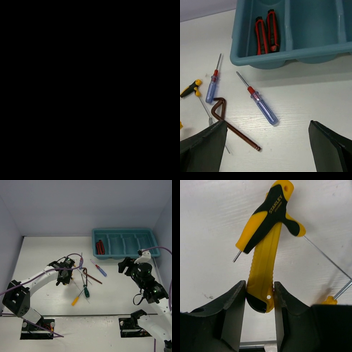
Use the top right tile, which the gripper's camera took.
(1) How far are you from the teal tray at <327, 50>? Measure from the fingertips. Roughly is fine.
Solution: 26 cm
(2) How far do I need to slide sideways to line up with the blue screwdriver at <263, 107>? Roughly is fine.
Solution: Left 1 cm
(3) In this wrist-cam shot, is the brown hex key at <239, 133> right of the fingers?
Solution: No
